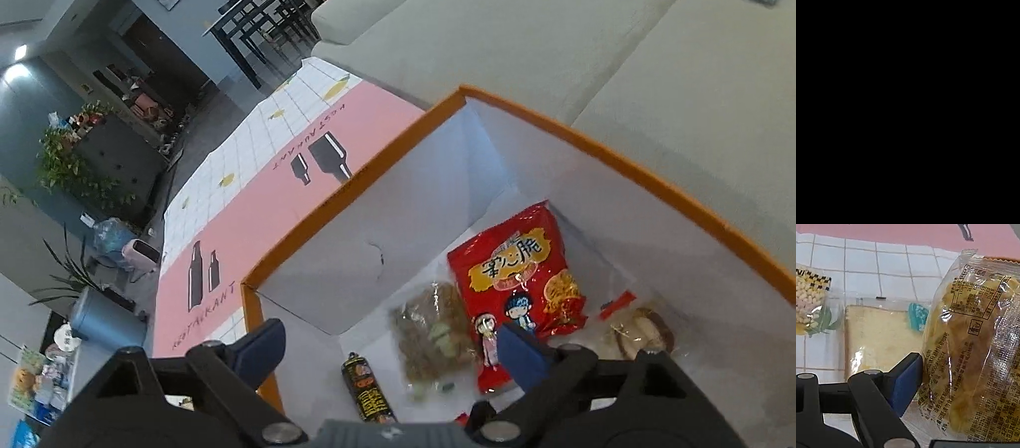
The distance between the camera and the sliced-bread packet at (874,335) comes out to 319 millimeters.
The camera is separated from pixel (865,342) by 313 millimeters.
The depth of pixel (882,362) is 304 millimeters.
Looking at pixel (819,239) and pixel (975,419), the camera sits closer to pixel (975,419).
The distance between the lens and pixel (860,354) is 304 millimeters.
